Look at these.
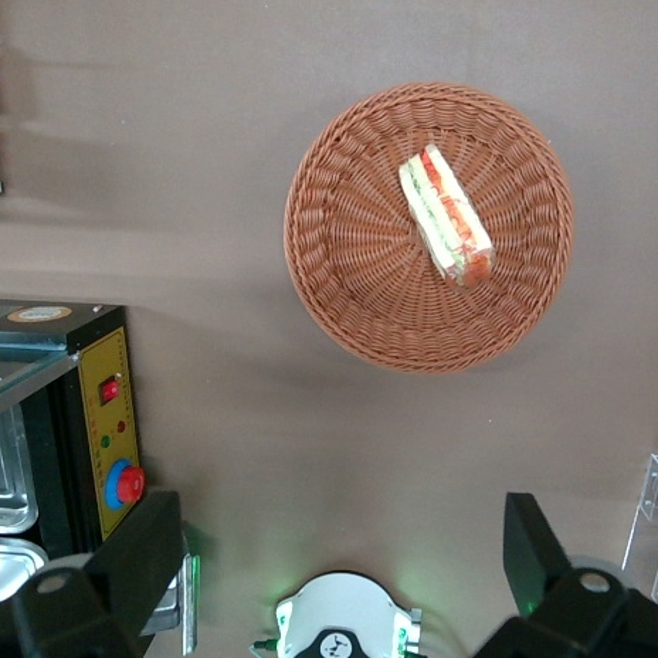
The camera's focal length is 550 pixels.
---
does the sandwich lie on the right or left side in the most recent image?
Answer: right
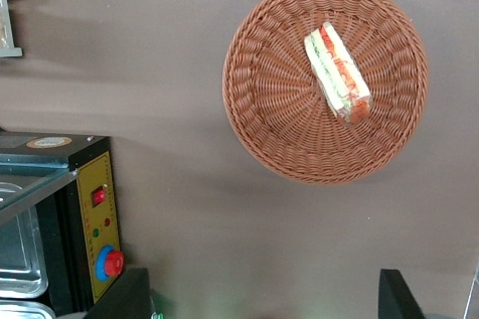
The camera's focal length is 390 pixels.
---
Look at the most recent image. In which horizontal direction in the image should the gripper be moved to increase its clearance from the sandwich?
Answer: left
